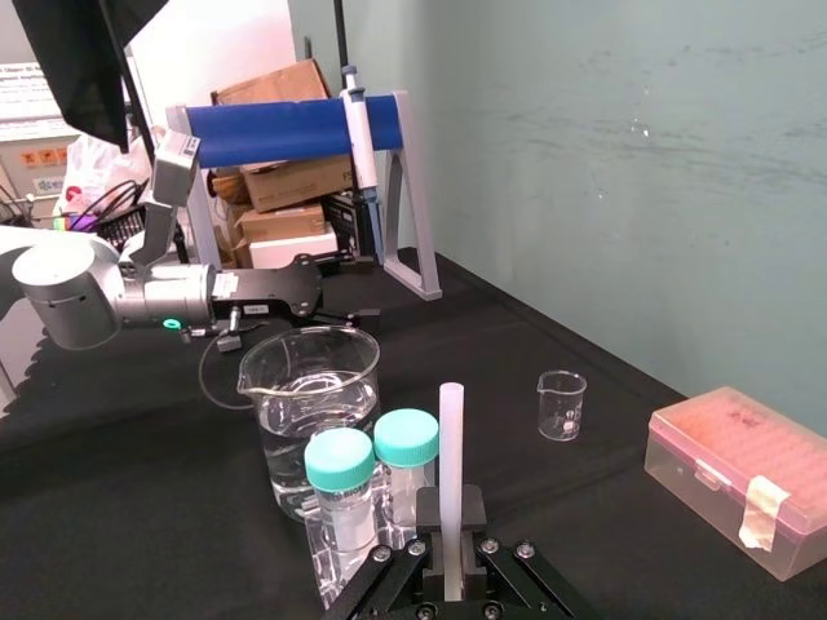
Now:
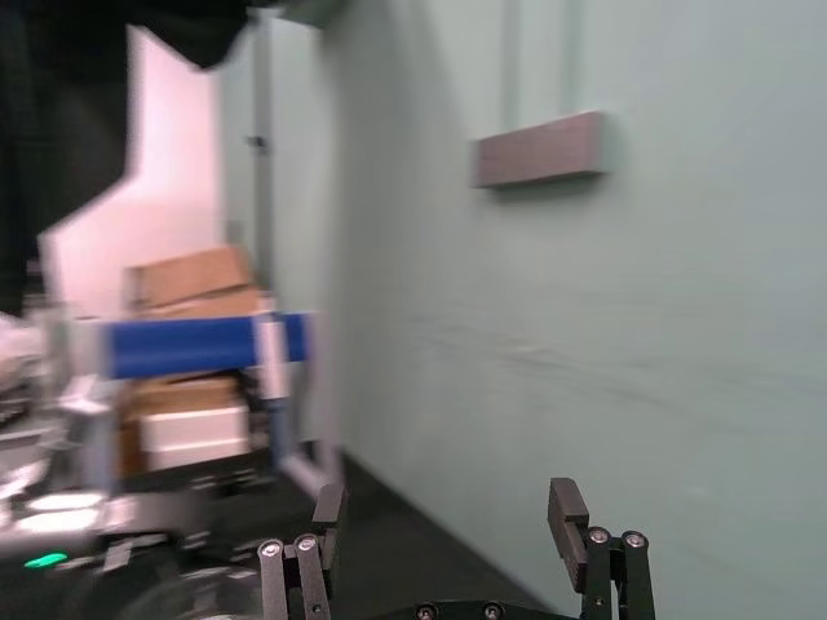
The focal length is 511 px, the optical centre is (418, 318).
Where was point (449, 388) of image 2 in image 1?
[548, 192]
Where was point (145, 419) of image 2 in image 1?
[246, 245]
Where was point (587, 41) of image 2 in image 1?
out of view
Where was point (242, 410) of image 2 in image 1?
[329, 237]
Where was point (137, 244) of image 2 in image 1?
[214, 73]
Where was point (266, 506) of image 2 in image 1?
[366, 301]
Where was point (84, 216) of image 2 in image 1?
[158, 44]
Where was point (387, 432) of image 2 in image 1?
[480, 247]
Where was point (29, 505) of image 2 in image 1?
[145, 272]
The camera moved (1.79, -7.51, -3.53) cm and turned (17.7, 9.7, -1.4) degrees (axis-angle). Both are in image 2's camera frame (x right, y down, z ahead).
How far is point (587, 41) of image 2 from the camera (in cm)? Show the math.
Same point in image 1: out of view, so can't triangulate
Depth ≈ 77.9 cm
